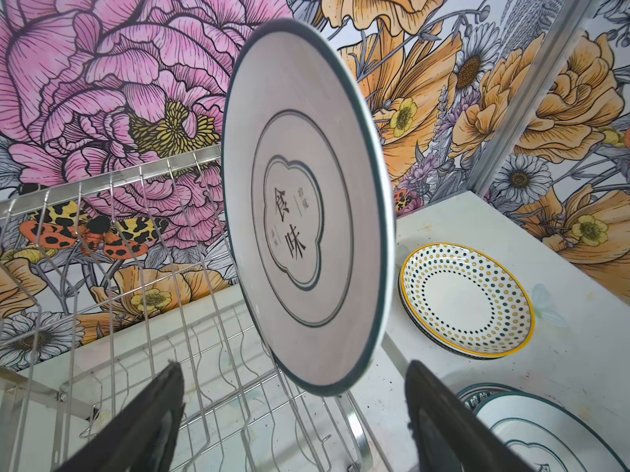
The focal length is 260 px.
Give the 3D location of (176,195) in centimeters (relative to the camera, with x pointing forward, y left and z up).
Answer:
(35.6, 19.4, 5.3)

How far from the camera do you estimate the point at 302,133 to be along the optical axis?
12.7 cm

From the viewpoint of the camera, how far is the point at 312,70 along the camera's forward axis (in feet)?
0.332

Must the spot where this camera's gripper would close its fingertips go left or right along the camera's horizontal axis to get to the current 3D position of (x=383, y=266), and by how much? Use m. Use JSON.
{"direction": "right", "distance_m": 0.029}

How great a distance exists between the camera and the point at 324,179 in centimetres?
11.9

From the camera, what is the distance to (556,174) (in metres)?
0.636

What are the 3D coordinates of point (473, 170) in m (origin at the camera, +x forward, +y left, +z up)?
(0.753, -0.427, 0.169)

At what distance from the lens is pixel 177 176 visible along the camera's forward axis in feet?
1.114

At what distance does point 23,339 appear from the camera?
0.376 m

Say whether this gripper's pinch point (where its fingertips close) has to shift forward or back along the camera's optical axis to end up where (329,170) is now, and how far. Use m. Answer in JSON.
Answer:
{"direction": "forward", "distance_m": 0.018}

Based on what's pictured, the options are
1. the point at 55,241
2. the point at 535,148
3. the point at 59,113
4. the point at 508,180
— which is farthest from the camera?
the point at 508,180

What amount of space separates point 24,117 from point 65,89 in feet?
0.150

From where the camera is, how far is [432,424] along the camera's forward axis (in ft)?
0.278

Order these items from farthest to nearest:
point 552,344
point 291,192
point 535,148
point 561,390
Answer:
point 535,148
point 552,344
point 561,390
point 291,192

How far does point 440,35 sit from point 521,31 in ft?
0.685

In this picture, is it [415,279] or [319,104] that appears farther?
[415,279]

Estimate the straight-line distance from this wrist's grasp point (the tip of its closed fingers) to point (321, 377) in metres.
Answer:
0.041

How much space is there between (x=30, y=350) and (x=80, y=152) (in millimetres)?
345

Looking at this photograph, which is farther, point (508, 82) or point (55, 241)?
point (508, 82)

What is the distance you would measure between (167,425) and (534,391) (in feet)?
1.808

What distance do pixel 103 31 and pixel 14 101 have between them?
10.2 cm

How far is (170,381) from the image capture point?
0.270 feet

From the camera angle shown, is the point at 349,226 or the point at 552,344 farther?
the point at 552,344

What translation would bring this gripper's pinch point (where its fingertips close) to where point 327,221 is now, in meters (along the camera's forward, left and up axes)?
(0.028, -0.013, 0.055)

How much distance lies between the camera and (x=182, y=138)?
1.032ft

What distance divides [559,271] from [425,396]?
0.691 m

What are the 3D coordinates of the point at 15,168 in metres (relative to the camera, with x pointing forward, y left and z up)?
(0.249, 0.308, 0.065)
